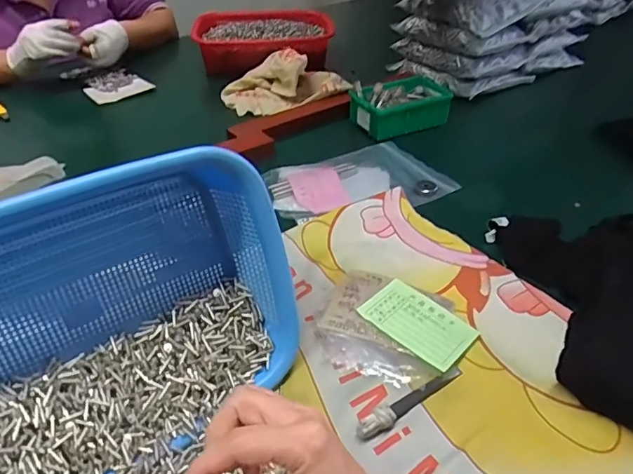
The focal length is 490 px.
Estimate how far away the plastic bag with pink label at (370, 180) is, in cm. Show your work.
Edge pixels: (273, 205), (460, 185)
Physical size ≈ 25.5 cm
Apparent size = √((460 - 273)² + (205 - 185)²) = 188 px
Depth = focal length · physical size / apparent size = 490 · 25.5 / 188 = 66.5 cm
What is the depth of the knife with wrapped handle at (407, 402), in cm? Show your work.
Edge pixels: (360, 440), (456, 366)
Physical size ≈ 9.6 cm
Apparent size = √((456 - 360)² + (440 - 366)²) = 121 px
Depth = focal length · physical size / apparent size = 490 · 9.6 / 121 = 38.9 cm
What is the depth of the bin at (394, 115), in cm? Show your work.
Edge pixels: (349, 118), (453, 95)
Physical size ≈ 17.2 cm
Apparent size = √((453 - 349)² + (118 - 95)²) = 107 px
Depth = focal length · physical size / apparent size = 490 · 17.2 / 107 = 78.8 cm
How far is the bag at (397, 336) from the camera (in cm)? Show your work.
Edge pixels: (323, 307), (463, 353)
Physical size ≈ 13.5 cm
Apparent size = √((463 - 323)² + (353 - 307)²) = 147 px
Depth = focal length · physical size / apparent size = 490 · 13.5 / 147 = 45.0 cm
